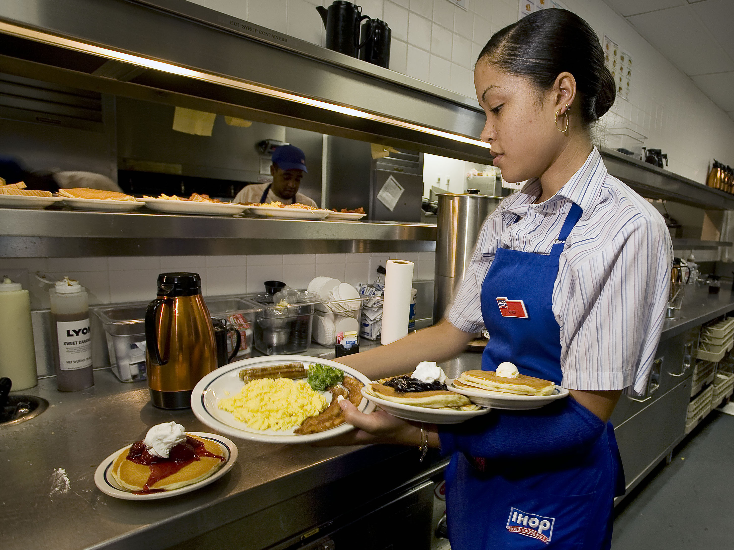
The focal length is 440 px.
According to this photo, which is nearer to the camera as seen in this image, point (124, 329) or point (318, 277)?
point (124, 329)

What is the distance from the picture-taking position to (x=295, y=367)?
4.05 feet

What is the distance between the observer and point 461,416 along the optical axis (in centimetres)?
77

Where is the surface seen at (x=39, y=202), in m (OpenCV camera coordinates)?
(-0.84, -0.18, 1.12)

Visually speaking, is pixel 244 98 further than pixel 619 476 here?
Yes

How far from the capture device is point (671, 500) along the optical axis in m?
2.72

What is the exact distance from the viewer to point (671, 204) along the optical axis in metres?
5.19

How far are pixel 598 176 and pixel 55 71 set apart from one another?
4.90ft

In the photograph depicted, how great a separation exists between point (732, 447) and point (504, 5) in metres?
3.67

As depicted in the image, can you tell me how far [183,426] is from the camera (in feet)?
3.35

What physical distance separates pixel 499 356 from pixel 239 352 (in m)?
0.95

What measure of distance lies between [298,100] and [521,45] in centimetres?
70

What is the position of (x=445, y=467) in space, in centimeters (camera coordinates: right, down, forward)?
(26, 64, 145)

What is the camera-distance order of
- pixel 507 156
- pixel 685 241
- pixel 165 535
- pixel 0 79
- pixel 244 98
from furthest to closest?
pixel 685 241 → pixel 0 79 → pixel 244 98 → pixel 507 156 → pixel 165 535

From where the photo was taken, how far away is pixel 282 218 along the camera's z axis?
159cm

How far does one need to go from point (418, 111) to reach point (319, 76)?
1.42 ft

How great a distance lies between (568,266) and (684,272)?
9.18 ft

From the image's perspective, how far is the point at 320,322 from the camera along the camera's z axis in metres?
1.86

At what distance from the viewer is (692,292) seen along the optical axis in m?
4.15

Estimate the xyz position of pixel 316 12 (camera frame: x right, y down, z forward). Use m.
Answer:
(-0.20, -1.06, 1.77)

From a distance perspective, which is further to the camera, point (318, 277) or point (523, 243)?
point (318, 277)

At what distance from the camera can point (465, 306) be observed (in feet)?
4.36

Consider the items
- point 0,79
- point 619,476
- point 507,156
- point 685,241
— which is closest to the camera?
point 507,156
